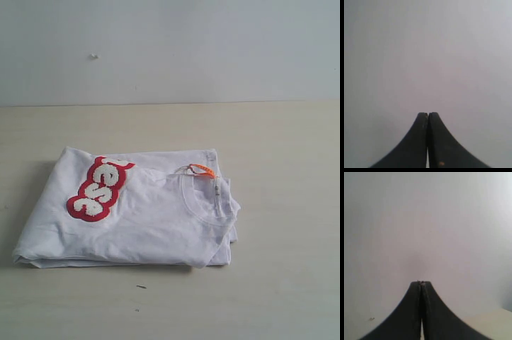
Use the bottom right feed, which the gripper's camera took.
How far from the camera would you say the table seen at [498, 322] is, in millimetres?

1021 mm

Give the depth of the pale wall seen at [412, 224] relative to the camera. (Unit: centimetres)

77.9 cm

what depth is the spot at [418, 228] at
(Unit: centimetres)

79.6 cm

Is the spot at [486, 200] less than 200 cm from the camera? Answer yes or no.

Yes

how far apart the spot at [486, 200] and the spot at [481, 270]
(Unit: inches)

15.9 in

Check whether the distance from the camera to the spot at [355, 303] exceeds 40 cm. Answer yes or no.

Yes

